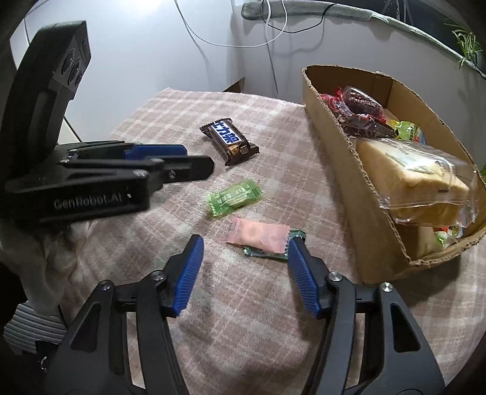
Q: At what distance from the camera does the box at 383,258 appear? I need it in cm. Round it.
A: 8 cm
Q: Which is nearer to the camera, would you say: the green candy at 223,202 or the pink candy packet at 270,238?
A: the pink candy packet
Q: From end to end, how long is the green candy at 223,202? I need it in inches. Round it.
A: 2 in
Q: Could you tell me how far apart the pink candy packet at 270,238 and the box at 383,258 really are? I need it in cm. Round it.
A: 8 cm
